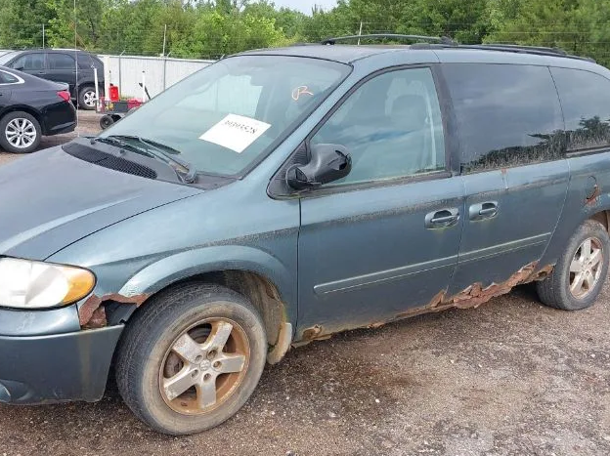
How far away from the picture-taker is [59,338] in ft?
8.11

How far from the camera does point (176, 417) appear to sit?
285 centimetres

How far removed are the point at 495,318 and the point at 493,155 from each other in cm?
135

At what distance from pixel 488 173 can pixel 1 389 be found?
273 cm

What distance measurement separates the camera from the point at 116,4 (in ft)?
93.8

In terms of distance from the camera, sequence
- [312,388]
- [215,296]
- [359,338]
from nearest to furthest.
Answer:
[215,296] → [312,388] → [359,338]

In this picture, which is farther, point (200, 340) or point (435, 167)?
point (435, 167)

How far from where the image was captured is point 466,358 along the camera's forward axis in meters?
3.96

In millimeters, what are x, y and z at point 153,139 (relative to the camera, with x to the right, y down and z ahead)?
(-809, -476, 3475)

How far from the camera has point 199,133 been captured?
3373mm

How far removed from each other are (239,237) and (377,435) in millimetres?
1155

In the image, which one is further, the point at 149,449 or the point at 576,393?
the point at 576,393

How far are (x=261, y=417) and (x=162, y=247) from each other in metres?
1.05

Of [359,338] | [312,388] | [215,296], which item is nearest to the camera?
[215,296]

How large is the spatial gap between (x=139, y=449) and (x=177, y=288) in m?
0.74

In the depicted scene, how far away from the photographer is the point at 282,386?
345cm

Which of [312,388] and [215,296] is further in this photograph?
[312,388]

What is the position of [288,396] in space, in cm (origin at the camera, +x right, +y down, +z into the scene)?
(-8, 88, 335)

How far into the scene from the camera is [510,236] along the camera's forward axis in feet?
12.9

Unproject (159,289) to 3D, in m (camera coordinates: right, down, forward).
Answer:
(-0.60, 0.25, 2.66)

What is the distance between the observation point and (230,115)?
134 inches

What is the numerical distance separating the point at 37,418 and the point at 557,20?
26483 millimetres

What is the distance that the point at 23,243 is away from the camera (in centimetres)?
255
